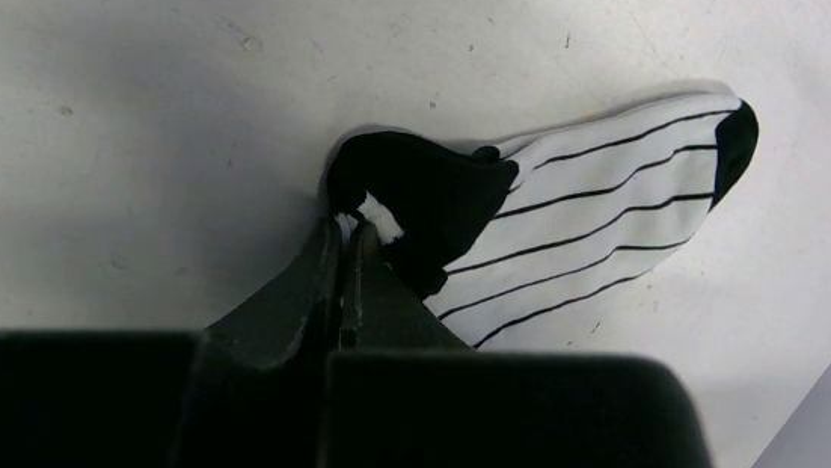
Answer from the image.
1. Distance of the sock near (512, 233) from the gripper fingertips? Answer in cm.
Around 6cm.
